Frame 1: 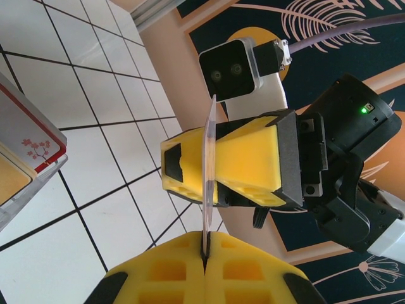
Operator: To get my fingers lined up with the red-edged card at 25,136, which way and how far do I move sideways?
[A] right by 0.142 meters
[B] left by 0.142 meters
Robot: B
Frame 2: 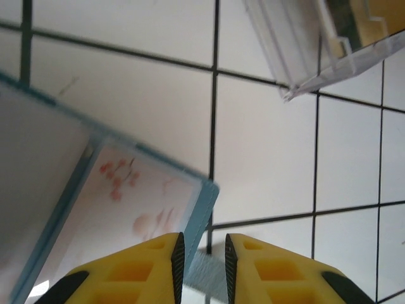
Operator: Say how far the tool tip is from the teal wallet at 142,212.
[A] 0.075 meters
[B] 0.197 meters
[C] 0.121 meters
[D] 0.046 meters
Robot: D
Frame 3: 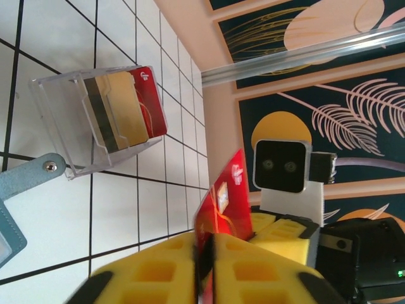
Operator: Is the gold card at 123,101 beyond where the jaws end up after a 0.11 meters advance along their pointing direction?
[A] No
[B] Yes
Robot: B
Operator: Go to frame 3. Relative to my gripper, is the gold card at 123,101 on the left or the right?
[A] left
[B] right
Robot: A
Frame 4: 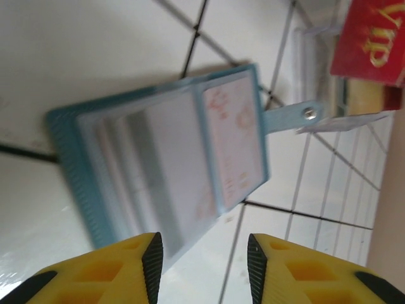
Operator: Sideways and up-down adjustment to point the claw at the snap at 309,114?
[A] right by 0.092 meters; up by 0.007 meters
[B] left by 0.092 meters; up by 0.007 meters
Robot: A
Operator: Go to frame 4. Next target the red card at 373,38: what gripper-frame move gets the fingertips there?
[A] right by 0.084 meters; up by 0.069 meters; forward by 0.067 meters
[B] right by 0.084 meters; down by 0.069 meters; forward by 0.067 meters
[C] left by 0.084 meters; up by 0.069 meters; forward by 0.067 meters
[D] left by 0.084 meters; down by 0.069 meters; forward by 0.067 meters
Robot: A
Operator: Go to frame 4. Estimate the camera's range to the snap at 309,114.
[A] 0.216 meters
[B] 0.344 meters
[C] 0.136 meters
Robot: A
